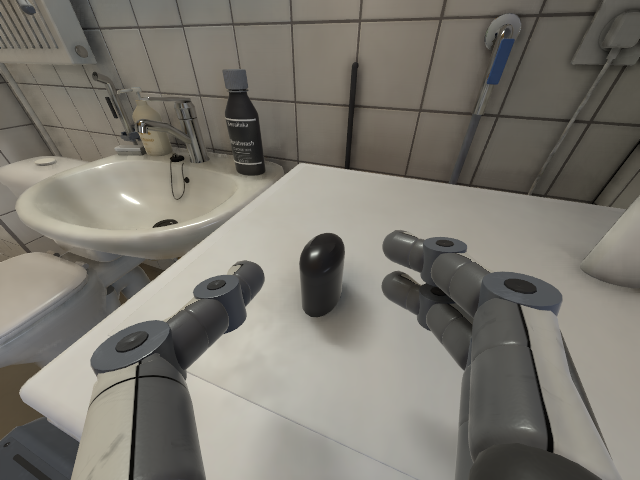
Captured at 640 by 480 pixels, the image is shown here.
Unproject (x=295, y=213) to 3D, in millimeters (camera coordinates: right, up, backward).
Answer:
(-33, 36, -334)

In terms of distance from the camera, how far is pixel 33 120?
973 millimetres

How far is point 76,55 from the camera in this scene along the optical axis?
670 millimetres

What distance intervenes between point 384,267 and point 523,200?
11.10 inches

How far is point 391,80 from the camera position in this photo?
521 millimetres

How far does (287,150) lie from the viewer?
0.700m

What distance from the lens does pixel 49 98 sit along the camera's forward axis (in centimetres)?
92.6

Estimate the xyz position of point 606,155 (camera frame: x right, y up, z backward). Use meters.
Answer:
(0.549, 0.162, -0.469)

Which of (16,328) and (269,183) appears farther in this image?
(16,328)

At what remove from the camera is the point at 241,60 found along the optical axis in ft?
1.986

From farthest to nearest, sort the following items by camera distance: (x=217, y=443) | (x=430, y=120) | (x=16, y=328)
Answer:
(x=16, y=328) → (x=430, y=120) → (x=217, y=443)

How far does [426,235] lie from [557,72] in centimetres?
43.1

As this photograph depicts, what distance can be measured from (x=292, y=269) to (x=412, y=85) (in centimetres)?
49.6

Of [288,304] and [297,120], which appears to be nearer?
[288,304]

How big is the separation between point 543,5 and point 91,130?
4.461 ft

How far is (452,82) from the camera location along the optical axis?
0.488m

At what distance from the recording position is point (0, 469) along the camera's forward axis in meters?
0.557

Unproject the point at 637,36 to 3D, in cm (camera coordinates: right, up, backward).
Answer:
(46.7, 29.9, -36.0)

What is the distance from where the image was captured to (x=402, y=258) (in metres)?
0.110

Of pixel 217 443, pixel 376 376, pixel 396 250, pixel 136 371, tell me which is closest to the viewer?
pixel 136 371

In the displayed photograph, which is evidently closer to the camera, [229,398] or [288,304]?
[229,398]

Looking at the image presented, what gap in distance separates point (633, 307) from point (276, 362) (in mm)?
307

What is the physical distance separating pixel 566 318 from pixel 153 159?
929 mm
